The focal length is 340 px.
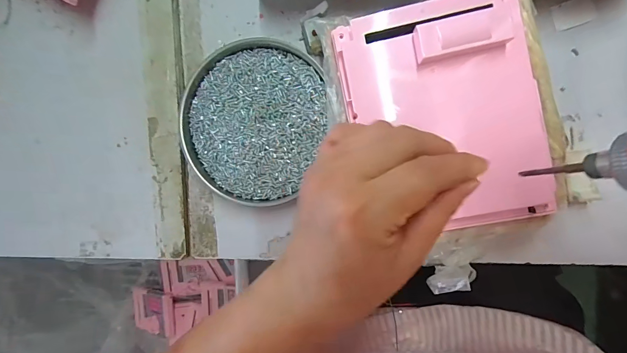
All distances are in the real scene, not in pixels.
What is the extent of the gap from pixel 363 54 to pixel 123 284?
1.24 meters

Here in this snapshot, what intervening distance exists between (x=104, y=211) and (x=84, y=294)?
0.93 m

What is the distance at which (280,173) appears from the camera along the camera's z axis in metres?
0.29

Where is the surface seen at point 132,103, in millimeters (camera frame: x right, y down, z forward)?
(-167, -67, 312)

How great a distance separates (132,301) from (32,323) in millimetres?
235

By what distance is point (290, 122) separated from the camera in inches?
11.53

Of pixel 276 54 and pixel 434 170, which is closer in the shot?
pixel 434 170

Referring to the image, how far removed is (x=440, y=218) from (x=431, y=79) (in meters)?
0.10

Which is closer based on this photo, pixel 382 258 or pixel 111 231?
pixel 382 258

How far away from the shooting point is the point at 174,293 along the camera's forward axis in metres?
1.00

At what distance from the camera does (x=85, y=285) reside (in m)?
1.05

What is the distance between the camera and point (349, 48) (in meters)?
0.24

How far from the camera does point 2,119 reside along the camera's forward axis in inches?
13.29

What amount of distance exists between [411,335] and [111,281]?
43.70 inches

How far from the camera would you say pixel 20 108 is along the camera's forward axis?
12.92 inches

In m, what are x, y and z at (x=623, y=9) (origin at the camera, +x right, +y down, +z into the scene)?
(0.239, -0.129, 0.262)

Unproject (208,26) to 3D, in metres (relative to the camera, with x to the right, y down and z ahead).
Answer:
(-0.095, -0.135, 0.307)

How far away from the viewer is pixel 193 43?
30.9 cm

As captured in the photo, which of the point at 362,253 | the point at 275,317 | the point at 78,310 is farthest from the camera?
the point at 78,310

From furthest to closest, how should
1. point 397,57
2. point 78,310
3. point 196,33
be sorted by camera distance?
point 78,310 → point 196,33 → point 397,57

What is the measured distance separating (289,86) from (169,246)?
185 millimetres

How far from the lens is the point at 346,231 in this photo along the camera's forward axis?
0.15 meters
